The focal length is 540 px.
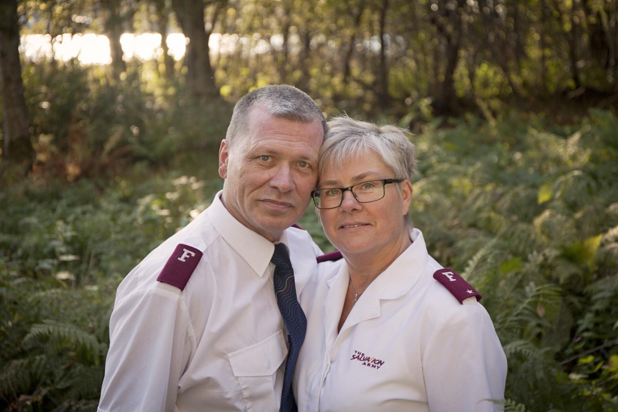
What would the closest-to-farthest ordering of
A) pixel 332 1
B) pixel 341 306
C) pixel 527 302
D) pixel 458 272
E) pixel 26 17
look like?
pixel 341 306 → pixel 527 302 → pixel 458 272 → pixel 26 17 → pixel 332 1

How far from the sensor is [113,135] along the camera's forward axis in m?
10.4

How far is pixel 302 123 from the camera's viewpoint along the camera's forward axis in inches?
108

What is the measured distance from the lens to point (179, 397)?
8.25 ft

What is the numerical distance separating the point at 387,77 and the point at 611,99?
6.06 meters

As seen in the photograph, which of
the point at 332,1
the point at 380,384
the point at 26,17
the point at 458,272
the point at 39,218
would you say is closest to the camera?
the point at 380,384

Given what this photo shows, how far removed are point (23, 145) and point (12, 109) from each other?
2.18ft

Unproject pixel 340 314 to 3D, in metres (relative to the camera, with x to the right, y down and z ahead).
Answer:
(0.16, 0.56, 2.79)

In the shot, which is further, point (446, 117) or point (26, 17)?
point (446, 117)

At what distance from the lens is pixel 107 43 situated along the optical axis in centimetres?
1875

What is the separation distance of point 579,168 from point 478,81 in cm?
837

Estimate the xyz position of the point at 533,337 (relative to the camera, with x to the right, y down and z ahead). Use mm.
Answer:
(1669, 977, 4012)

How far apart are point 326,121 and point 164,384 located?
1.60 m

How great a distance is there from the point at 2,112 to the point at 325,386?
30.7ft

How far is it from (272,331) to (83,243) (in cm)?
424

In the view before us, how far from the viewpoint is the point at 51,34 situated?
10508mm

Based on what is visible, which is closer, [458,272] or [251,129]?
[251,129]

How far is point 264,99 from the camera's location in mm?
2748

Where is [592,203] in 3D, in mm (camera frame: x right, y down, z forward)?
(2892, -22, 5520)

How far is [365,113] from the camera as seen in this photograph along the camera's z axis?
15.0 meters

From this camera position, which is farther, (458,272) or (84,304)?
(458,272)

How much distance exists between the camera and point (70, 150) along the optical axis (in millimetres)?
9742

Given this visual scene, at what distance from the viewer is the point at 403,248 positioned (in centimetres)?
281
